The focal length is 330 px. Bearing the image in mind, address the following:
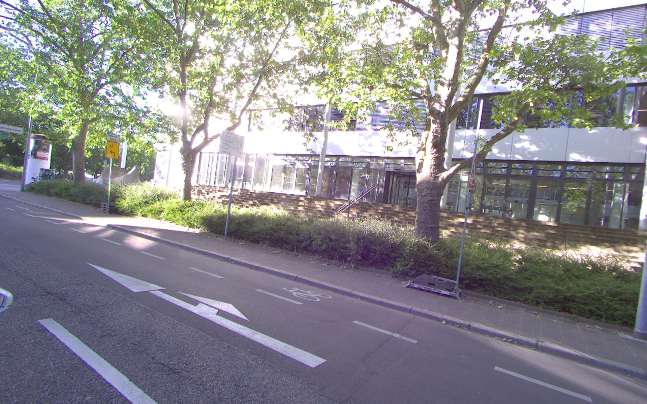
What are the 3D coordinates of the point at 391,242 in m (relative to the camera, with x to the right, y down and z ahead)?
(1.72, 0.78, 8.54)

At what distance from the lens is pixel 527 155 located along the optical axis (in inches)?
712

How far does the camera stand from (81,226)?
11.0 meters

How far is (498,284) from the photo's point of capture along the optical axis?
7218mm

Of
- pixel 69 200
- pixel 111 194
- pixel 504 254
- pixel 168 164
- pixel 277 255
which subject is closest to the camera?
pixel 504 254

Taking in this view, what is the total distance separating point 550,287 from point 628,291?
1.36m

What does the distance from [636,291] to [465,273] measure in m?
3.05

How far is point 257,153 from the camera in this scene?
2855 cm

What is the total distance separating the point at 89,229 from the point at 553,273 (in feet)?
42.6

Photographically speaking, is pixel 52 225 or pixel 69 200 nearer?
pixel 52 225

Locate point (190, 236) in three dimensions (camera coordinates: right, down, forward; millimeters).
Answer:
(-4586, 839, 11329)

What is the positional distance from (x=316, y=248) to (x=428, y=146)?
4027mm

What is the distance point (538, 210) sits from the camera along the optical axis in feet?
65.4

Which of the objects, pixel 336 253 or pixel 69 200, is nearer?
pixel 336 253

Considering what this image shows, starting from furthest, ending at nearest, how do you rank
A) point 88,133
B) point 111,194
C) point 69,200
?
point 88,133 → point 69,200 → point 111,194

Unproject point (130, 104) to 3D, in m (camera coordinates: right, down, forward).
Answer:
(-12.34, -6.49, 21.05)

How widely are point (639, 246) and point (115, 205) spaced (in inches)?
826

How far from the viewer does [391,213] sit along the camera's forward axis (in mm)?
16763

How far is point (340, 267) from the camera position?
29.6 ft

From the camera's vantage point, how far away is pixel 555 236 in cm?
1306

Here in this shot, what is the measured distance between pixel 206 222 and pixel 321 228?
4.92 metres

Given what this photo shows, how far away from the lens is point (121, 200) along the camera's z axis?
1505cm

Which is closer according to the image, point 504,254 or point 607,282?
point 607,282
